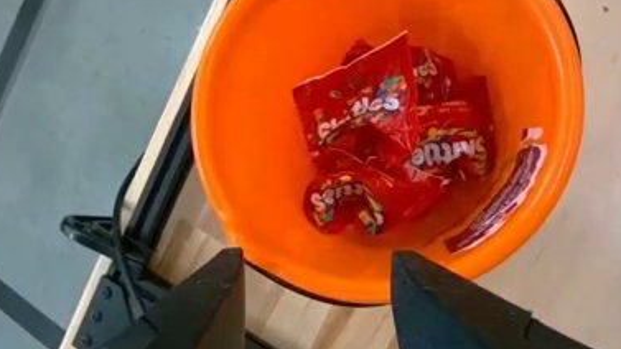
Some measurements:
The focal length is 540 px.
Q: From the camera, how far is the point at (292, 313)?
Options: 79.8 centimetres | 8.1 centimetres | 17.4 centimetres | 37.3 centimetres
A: 37.3 centimetres
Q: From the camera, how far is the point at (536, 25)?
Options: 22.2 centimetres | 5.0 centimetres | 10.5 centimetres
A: 22.2 centimetres
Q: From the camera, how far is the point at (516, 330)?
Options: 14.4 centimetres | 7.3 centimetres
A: 7.3 centimetres
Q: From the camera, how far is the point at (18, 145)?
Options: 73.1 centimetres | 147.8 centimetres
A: 147.8 centimetres
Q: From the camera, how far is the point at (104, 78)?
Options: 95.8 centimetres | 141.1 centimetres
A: 141.1 centimetres
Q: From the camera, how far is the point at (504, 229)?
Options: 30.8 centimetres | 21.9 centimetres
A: 21.9 centimetres
